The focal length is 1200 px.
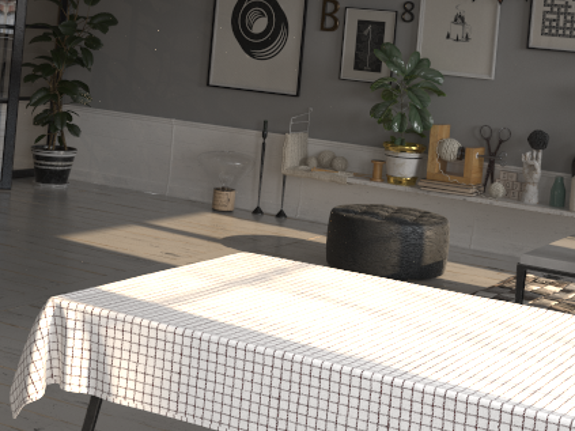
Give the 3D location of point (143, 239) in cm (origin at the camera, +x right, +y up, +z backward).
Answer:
(-89, -14, -764)

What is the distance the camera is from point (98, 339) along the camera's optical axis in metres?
2.63

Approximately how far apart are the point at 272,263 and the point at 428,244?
151 inches

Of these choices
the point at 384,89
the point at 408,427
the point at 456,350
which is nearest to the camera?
the point at 408,427

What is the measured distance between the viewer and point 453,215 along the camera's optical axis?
27.4ft

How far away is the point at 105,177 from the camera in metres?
9.83

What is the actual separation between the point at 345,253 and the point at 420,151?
4.64 feet

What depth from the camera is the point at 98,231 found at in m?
7.79

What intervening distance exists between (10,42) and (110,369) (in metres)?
6.70

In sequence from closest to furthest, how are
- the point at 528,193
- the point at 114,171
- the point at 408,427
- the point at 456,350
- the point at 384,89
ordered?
the point at 408,427
the point at 456,350
the point at 528,193
the point at 384,89
the point at 114,171

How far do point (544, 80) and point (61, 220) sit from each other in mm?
3321

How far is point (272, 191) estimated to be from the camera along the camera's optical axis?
9067 mm

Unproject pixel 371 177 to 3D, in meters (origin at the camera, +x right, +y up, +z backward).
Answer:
(0.59, 0.26, -8.39)

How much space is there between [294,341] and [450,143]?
5.68m

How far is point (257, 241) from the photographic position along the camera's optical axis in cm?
791

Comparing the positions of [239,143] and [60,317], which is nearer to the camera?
[60,317]

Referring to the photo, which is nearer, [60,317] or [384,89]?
[60,317]

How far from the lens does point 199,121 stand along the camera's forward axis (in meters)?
9.35

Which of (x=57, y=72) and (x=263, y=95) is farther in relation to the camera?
(x=57, y=72)

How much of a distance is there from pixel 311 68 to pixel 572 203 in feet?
7.38

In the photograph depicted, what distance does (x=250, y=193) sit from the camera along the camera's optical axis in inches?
361

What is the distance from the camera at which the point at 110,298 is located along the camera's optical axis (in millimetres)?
2733

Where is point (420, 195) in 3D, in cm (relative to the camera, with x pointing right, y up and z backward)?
(93, 14, -846)
